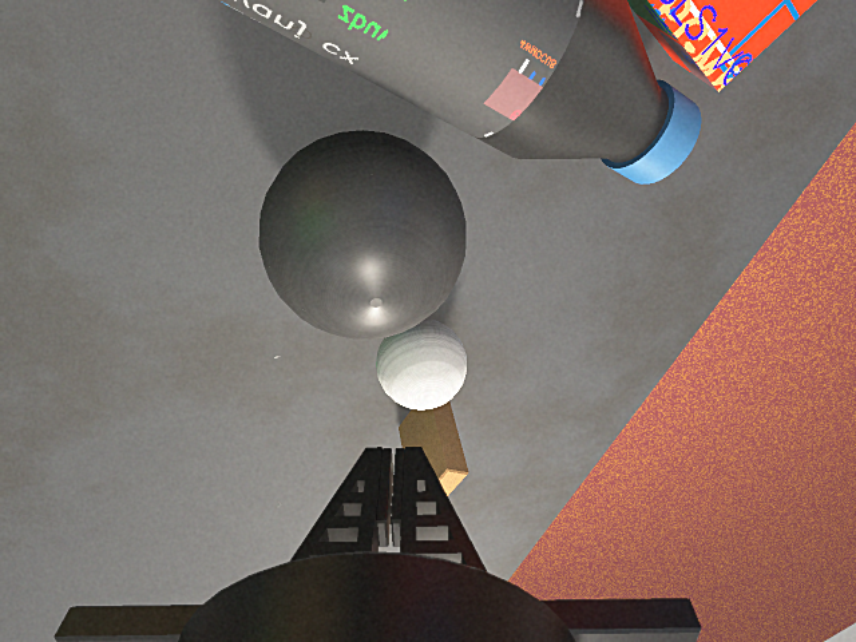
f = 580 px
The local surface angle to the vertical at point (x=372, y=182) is 27 deg.
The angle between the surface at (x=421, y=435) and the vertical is 0 deg.
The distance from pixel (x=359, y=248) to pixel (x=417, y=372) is 3 in.
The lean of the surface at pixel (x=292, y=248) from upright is 40 deg.
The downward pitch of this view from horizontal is 47 deg.
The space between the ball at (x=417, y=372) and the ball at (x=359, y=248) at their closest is 1 in.
